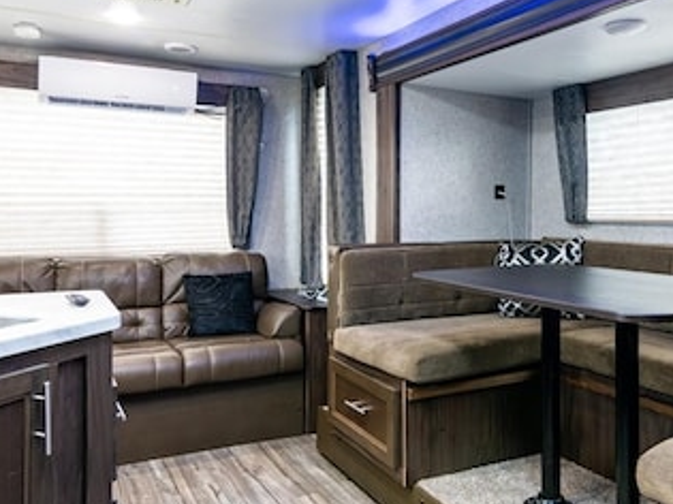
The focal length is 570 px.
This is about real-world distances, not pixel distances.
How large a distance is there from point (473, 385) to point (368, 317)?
2.30 feet

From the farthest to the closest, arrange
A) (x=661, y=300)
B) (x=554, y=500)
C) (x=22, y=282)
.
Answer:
(x=22, y=282) → (x=554, y=500) → (x=661, y=300)

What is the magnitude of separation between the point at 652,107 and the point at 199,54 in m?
2.84

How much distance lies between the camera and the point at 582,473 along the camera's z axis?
2.63 meters

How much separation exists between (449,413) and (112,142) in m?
2.84

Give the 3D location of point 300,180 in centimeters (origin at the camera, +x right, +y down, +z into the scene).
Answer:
(-28, -55, 430)

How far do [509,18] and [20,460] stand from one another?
2.41 metres

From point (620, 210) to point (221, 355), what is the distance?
98.1 inches

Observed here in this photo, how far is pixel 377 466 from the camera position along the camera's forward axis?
8.68ft

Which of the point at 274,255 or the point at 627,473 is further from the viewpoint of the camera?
the point at 274,255

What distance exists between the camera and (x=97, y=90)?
3658 mm

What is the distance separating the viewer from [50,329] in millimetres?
1280

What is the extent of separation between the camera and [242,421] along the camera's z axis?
3308mm

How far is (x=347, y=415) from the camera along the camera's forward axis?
2.89 metres

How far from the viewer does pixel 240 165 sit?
4.14 meters

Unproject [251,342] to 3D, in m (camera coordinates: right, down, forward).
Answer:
(-0.49, 0.51, 3.34)

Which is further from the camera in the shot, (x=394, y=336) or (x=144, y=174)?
(x=144, y=174)

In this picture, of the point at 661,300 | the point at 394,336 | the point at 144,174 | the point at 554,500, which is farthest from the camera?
the point at 144,174

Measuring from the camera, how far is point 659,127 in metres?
3.19

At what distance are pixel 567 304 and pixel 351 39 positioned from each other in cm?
241

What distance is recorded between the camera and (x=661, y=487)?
1398mm

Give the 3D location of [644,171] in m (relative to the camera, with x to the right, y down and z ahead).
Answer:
(1.77, -0.47, 3.28)

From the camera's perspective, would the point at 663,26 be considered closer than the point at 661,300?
No
